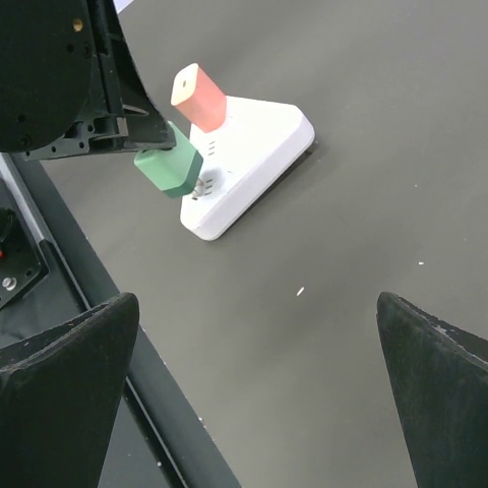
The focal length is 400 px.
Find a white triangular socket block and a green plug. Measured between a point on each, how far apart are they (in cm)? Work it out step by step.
White triangular socket block: at (261, 137), depth ≈ 32.5 cm
Green plug: at (173, 170), depth ≈ 29.3 cm
Gap across the image ≈ 7.2 cm
Depth gap = 32.5 − 29.3 = 3.2 cm
Straight-line distance = √(gap across the image² + depth gap²) = √(7.2² + 3.2²) = 7.9 cm
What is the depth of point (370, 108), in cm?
35.9
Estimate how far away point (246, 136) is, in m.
0.335
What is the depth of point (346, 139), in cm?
35.3
